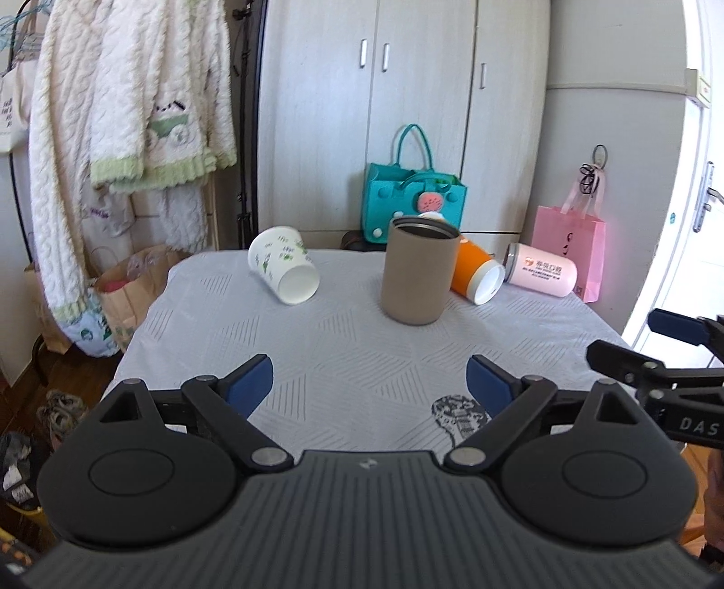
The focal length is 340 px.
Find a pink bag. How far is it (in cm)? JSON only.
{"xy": [566, 232], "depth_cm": 94.4}
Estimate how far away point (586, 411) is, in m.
0.069
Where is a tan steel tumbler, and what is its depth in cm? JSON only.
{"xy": [423, 246], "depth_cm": 31.3}
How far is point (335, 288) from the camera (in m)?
0.409
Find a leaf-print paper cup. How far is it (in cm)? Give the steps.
Pixel: (280, 258)
Edges: (261, 277), (308, 254)
Apparent size = √((308 − 261)² + (277 − 254)²) = 52 px
True size ≈ 5.9 cm
Depth = focal length × true size / apparent size = 340 × 5.9 / 52 = 38.6 cm
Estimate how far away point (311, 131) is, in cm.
94.2
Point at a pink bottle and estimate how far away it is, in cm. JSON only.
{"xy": [531, 268], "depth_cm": 43.2}
